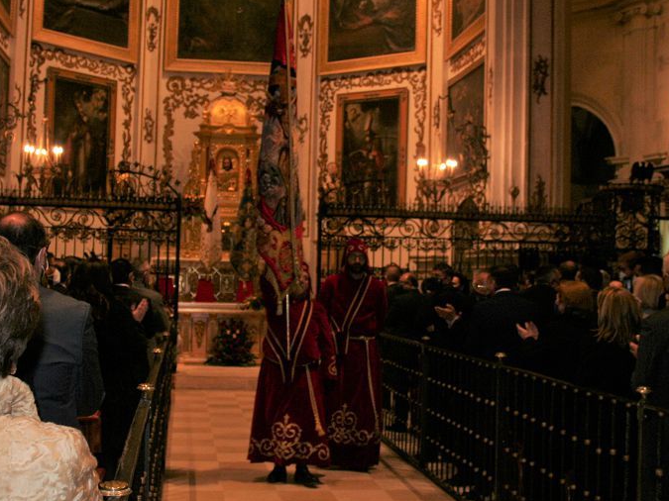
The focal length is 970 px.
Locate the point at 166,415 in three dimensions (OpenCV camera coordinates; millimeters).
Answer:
(-1248, 1222, 7140)

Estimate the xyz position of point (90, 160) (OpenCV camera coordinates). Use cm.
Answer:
(-533, -196, 2097)

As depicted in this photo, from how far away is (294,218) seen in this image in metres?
7.86

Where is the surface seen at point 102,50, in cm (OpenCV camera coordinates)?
(-513, -444, 2118)

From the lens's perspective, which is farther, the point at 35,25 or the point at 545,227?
the point at 35,25

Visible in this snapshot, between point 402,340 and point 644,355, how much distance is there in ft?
13.5

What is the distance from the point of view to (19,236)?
132 inches

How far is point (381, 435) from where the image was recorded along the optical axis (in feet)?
29.5

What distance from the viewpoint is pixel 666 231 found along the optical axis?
19.2 metres

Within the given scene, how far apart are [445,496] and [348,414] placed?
48.8 inches

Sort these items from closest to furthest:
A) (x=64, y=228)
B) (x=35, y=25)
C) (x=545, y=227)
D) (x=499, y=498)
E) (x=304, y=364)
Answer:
(x=499, y=498), (x=304, y=364), (x=64, y=228), (x=545, y=227), (x=35, y=25)

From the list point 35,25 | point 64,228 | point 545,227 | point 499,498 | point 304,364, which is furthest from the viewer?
point 35,25

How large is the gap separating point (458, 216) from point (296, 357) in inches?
191

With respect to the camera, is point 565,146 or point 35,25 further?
point 35,25

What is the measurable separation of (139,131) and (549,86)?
975 centimetres

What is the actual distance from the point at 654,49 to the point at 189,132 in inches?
416

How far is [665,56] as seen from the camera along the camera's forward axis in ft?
69.6

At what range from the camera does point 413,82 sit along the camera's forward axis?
69.4 feet

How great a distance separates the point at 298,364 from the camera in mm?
7526

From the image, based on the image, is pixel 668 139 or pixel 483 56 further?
pixel 668 139

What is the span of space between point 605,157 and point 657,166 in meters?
4.51

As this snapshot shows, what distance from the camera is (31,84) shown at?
1968cm

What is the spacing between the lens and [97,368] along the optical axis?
12.1 ft
